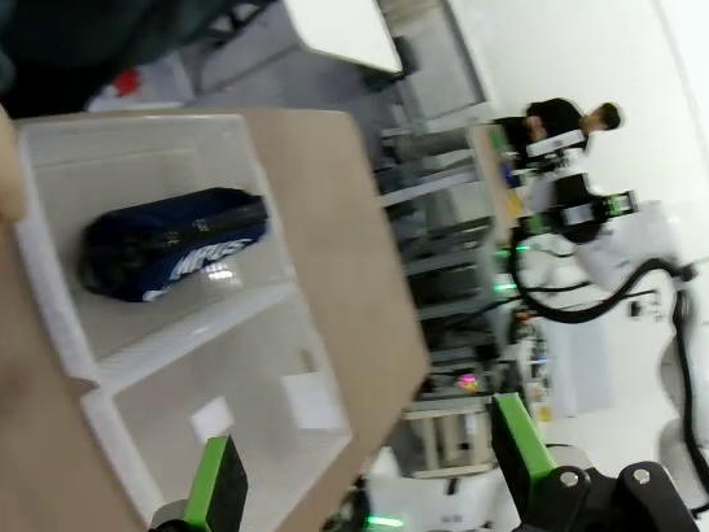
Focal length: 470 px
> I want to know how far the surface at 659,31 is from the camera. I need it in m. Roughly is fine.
The surface at 659,31 sits about 2.48 m away.
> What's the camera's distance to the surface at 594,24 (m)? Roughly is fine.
Maybe 2.68 m.
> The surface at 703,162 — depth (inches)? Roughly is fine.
103 in or so.
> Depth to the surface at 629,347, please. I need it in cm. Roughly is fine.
The surface at 629,347 sits about 308 cm away.
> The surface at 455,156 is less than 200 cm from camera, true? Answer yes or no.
no
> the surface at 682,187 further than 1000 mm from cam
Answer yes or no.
yes
